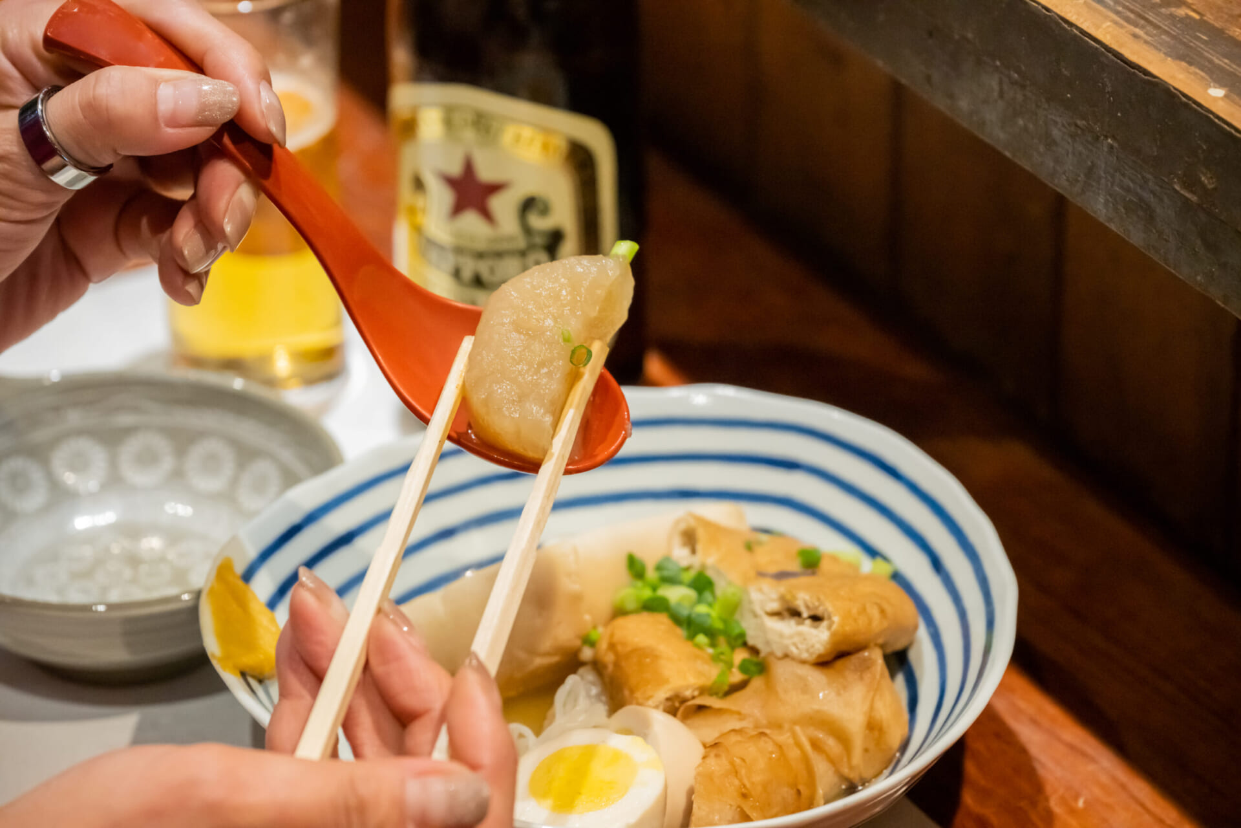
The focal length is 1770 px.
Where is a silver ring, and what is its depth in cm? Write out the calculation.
Position in the image: (51, 145)
Opposite edges: (24, 103), (79, 189)
Apparent span = √((79 - 24)² + (189 - 103)²) = 102 px
Real span ≈ 2.0 cm
Distance = focal length × real span / apparent span = 1770 × 2.0 / 102 = 34.7 cm
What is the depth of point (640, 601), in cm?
37.9
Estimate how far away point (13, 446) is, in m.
0.413
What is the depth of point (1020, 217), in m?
0.459
